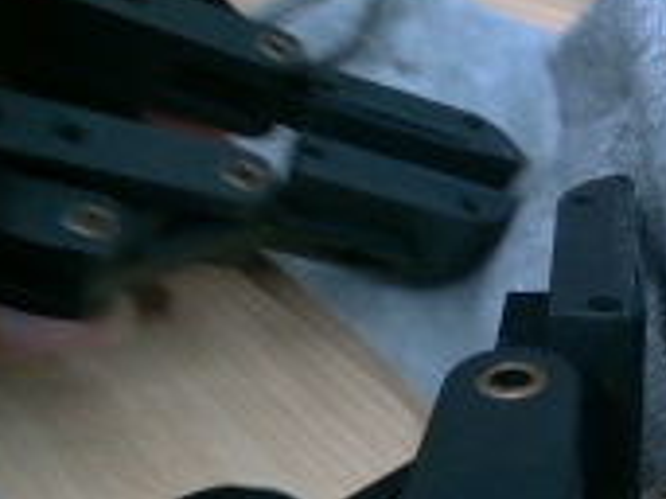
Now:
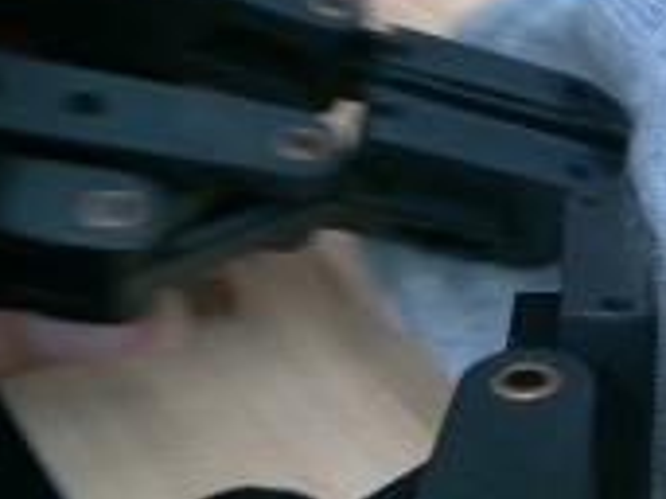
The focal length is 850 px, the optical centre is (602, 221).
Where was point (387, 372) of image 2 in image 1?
[269, 362]
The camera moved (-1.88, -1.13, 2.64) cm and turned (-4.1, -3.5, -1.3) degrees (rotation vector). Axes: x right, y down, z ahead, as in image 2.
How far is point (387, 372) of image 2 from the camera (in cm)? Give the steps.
Match in image 1: (269, 362)
Lens distortion: small
Without the rotation = (269, 362) rotated by (4.1, 3.5, 1.3) degrees = (328, 291)
Shift in y = 291 - 372 = -81 px
Pixels from centre = 291 - 221 = 70 px
Depth = (focal length × move down - pixels from centre × move ahead) / shift = (850 × (-1.13) - 70 × 2.64) / (-81) = (-960.5 - 184.8) / (-81) = -1145.3 / (-81) = 14.1 cm
